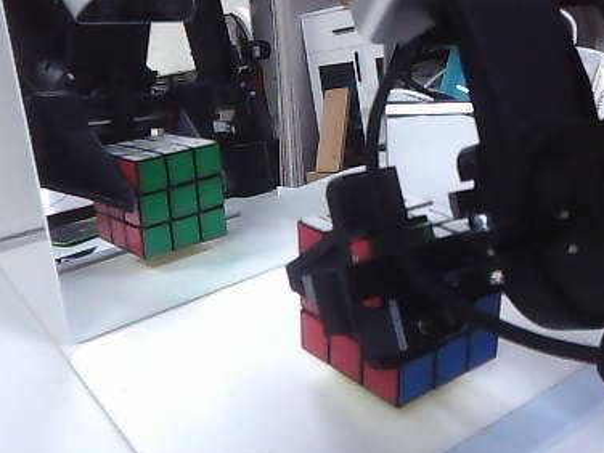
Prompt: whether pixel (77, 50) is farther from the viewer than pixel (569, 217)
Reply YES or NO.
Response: YES

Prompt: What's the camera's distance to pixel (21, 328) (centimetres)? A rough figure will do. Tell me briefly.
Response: Pixel (21, 328) appears at a camera distance of 33 centimetres.

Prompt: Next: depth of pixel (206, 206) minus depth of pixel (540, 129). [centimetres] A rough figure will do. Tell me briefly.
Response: With pixel (540, 129) set to zero depth, pixel (206, 206) sits at 20 centimetres.

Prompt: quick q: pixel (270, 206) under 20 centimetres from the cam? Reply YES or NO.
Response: NO

